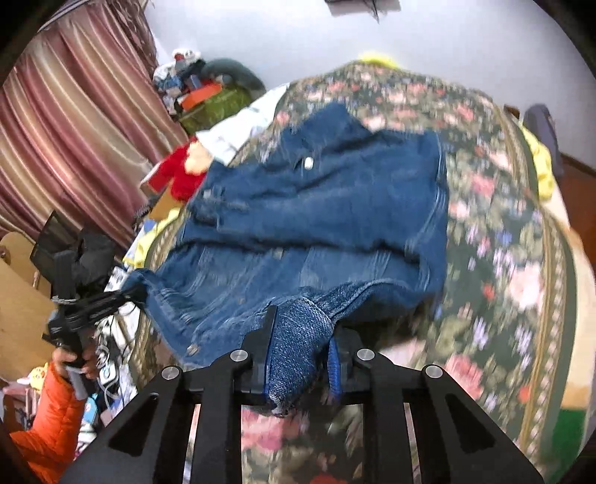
How far from the camera would you say the surface at (271, 169) is? Answer in a sentence.
I'd say 46.7 cm.
Tell me the distance between the surface at (465, 153) and the surface at (315, 235). Tell me briefly.
Just about 28.4 cm.
What's the distance from my viewpoint to the surface at (465, 153)? Answer in a sentence.
Its depth is about 27.3 cm.
How far away does the surface at (148, 347) sit from the point where this was shot? Tell me briefly.
38.6 cm from the camera.
